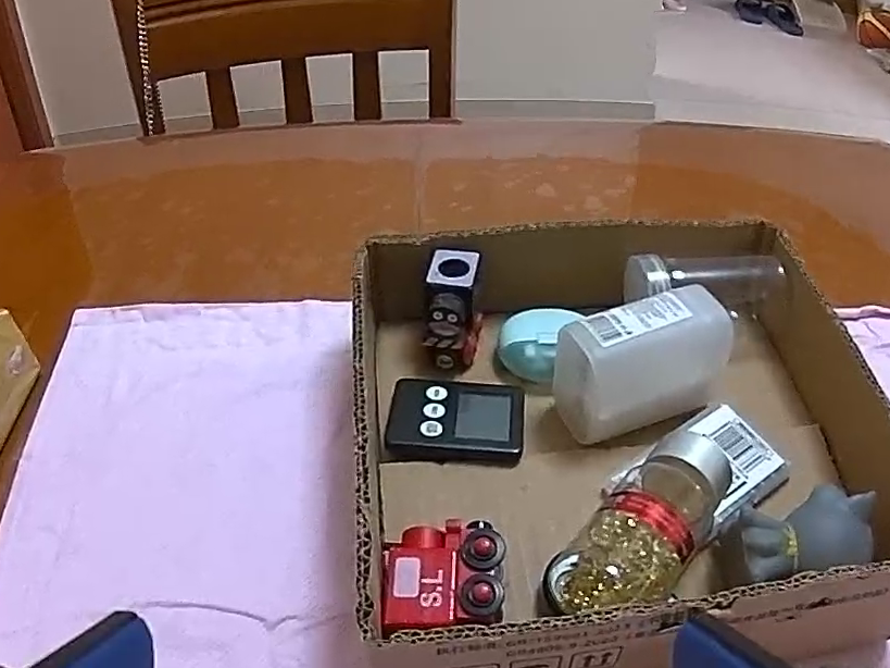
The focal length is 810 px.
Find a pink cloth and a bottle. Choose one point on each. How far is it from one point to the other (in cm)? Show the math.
Pink cloth: pixel (184, 470), depth ≈ 42.3 cm
Bottle: pixel (630, 554), depth ≈ 30.5 cm
Difference across the image ≈ 20.9 cm
Depth difference = 42.3 − 30.5 = 11.8 cm
Distance = √(difference across the image² + depth difference²) = √(20.9² + 11.8²) = 24.0 cm
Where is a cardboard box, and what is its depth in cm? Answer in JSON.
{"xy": [800, 382], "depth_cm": 42.6}
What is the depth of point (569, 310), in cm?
48.2
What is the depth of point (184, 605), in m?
0.369
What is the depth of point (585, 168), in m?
0.619
